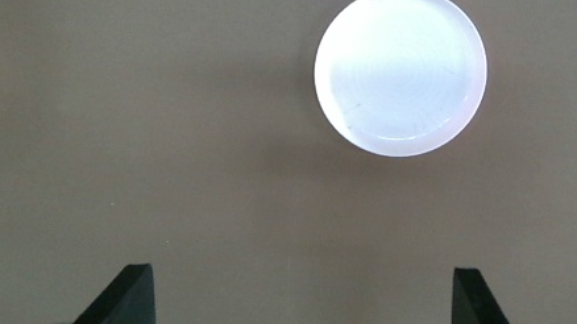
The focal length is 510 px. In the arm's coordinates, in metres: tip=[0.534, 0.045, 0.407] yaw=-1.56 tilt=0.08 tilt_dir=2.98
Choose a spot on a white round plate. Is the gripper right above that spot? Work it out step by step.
White round plate: at (399, 71)
Where the gripper would land: (332, 79)
Offset right in the picture ≈ 0.073 m
Offset up in the picture ≈ 0.007 m
Picture right, in the arm's axes = (cos(yaw), sin(yaw)) = (cos(-1.56), sin(-1.56)) = (0.011, -1.000)
Picture up, in the arm's axes = (-sin(yaw), cos(yaw)) = (1.000, 0.011)
Move = offset right × picture right + offset up × picture up = 0.073 × (0.011, -1.000) + 0.007 × (1.000, 0.011) = (0.008, -0.073) m
Goal = tip + move = (0.534, 0.045) + (0.008, -0.073) = (0.542, -0.028) m
Length of the move = √(0.008² + (-0.073)²) = 0.073 m
Lined up (within 0.02 m)? 0.073 ≥ 0.02, so no
